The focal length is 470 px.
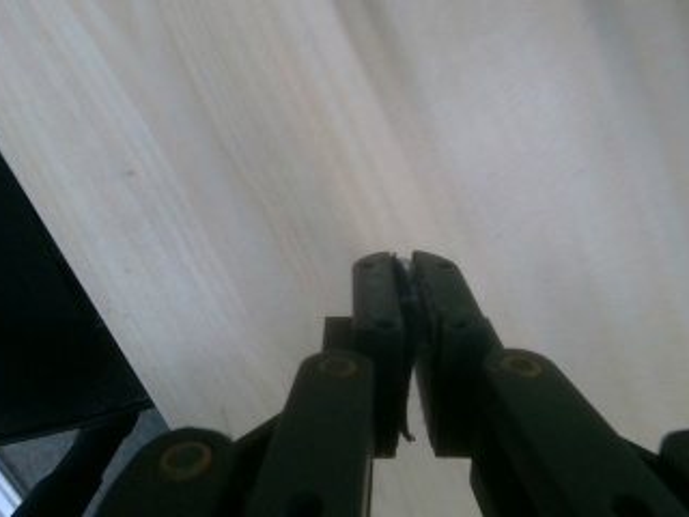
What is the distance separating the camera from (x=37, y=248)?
270 mm

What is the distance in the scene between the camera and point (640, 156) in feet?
0.527

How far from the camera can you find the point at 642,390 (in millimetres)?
180

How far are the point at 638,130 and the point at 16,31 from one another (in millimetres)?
216

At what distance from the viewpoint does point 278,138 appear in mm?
165

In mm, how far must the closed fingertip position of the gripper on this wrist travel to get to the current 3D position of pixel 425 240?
63

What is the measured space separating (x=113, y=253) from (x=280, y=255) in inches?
2.48

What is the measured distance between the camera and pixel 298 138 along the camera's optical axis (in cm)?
16.5

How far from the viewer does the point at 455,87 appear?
158mm

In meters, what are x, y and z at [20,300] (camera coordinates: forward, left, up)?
(0.278, 0.190, -0.025)

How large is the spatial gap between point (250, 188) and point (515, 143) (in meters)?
0.095

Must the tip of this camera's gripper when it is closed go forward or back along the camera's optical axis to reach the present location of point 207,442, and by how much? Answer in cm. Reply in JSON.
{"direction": "back", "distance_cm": 5.4}

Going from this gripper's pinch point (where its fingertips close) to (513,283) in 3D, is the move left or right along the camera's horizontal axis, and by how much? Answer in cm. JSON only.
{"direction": "right", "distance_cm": 5.1}

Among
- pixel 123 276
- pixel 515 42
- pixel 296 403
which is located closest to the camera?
pixel 296 403

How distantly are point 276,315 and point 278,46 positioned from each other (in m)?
0.096

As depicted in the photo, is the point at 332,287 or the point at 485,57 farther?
the point at 332,287

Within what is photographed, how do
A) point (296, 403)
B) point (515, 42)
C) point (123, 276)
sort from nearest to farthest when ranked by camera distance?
point (296, 403), point (515, 42), point (123, 276)

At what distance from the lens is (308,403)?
63 millimetres

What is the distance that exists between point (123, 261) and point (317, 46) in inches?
4.15

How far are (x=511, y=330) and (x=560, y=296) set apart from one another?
0.073 ft

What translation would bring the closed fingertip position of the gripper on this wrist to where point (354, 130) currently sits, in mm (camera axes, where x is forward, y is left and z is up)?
(51, 8, 51)

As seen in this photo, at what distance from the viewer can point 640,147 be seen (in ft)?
0.525

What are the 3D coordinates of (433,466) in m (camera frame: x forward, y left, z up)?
(0.191, -0.037, -0.085)

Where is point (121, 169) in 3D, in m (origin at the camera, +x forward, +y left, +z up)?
(0.170, 0.080, 0.032)

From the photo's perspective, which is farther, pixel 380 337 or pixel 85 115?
pixel 85 115

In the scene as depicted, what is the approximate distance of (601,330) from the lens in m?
0.175

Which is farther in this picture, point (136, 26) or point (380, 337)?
point (136, 26)
